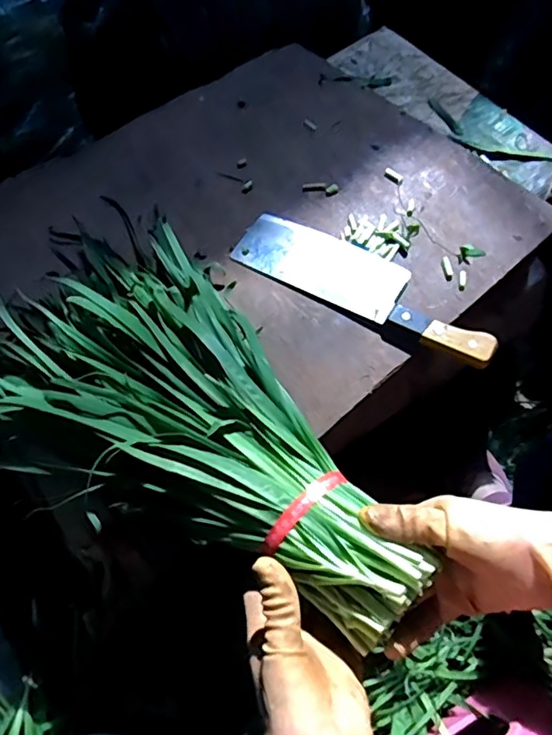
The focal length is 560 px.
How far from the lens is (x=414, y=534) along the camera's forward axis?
1.181 feet

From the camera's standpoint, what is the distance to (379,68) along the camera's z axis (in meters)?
0.695

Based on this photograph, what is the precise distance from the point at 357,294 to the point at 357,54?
0.377m

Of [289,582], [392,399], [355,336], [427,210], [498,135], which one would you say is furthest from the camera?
[392,399]

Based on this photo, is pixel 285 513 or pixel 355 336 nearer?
pixel 285 513

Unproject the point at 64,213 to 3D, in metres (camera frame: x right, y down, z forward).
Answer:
(-0.233, -0.170, 0.616)

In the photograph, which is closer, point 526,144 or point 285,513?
point 285,513

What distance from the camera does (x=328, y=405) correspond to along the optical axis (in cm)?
49.6

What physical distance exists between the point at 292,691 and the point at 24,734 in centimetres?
40.3

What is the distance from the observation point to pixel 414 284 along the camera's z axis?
0.549 metres

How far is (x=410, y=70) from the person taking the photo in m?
0.689

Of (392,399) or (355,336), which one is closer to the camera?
(355,336)

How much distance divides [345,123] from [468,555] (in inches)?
19.69

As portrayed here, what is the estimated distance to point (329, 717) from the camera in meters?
0.322

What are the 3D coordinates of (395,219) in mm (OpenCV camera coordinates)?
(124, -153, 579)

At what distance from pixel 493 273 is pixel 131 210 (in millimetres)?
384

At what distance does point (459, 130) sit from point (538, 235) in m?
0.176

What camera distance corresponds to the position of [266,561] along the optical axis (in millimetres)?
345

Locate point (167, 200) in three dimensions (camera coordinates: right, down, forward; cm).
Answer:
(-12.0, -18.4, 61.8)

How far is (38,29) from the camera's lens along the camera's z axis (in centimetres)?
70.3

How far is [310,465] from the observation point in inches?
15.92

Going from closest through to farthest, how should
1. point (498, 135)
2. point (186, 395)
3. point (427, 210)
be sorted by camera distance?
point (186, 395), point (427, 210), point (498, 135)

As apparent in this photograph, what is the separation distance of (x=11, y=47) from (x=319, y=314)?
51.7 cm
